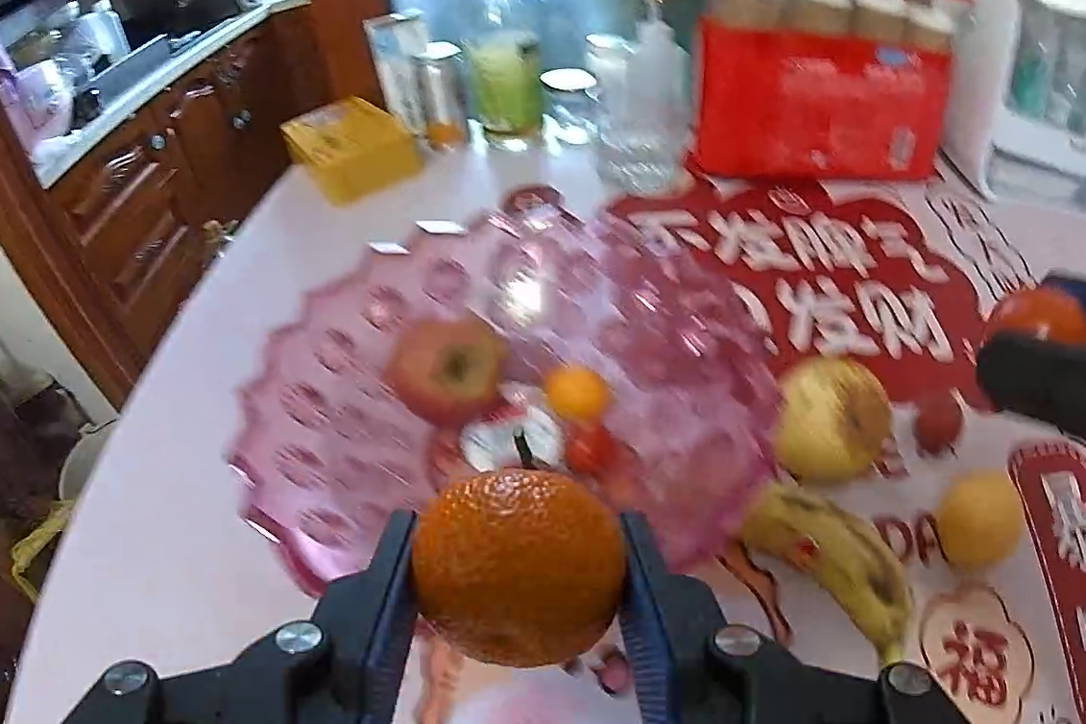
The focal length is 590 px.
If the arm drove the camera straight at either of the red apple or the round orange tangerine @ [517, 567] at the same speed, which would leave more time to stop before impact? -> the red apple
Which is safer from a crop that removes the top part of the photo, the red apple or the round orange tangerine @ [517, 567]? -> the round orange tangerine
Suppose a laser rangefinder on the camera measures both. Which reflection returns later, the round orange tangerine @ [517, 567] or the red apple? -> the red apple
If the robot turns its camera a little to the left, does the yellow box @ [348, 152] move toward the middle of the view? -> yes
